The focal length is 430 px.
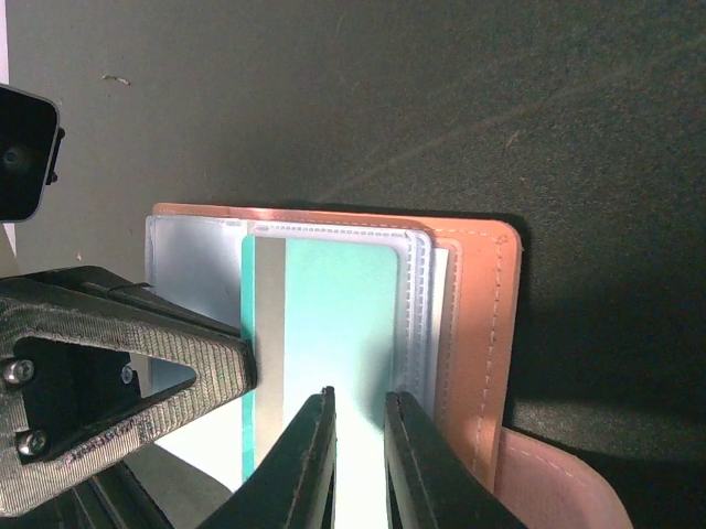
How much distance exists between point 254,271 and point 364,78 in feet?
0.20

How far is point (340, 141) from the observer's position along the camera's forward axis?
117 mm

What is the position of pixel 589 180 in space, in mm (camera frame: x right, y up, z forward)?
(43, 15, 76)

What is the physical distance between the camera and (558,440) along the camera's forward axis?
0.268 feet

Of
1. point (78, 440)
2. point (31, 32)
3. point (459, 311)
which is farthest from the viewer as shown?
point (31, 32)

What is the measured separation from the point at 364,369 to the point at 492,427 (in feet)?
0.10

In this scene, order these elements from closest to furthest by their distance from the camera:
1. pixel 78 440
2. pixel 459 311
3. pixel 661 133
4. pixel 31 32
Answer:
pixel 661 133 < pixel 459 311 < pixel 78 440 < pixel 31 32

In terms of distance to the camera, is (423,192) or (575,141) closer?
(575,141)

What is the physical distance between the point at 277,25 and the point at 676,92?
0.361ft

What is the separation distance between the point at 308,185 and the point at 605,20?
0.08 m

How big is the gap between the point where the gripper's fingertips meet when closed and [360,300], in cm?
2.6

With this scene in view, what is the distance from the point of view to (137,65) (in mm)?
211

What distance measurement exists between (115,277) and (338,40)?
0.11 metres

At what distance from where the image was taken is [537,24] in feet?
0.26

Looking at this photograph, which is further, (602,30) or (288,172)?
(288,172)

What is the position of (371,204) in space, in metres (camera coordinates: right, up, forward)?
(0.006, 0.016, 0.111)

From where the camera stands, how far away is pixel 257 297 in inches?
4.95

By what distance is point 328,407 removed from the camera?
8.6cm

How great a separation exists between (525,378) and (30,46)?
18.38 inches

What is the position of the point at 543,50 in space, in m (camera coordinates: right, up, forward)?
(0.036, 0.040, 0.080)

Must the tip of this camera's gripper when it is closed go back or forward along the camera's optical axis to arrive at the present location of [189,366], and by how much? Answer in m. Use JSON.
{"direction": "forward", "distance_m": 0.030}

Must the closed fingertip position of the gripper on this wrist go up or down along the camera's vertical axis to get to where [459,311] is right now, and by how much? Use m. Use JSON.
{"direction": "up", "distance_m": 0.024}

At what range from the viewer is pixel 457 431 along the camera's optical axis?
3.61 inches

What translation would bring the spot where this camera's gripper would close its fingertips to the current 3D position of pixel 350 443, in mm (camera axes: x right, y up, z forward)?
(-2, -11, 11)

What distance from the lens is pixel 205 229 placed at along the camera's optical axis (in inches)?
5.90

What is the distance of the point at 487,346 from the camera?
87 millimetres

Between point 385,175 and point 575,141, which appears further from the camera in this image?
point 385,175
